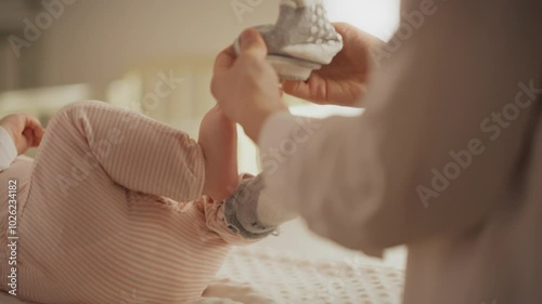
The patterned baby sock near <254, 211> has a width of 6 centimetres.
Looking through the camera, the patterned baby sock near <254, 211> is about 101 centimetres away.
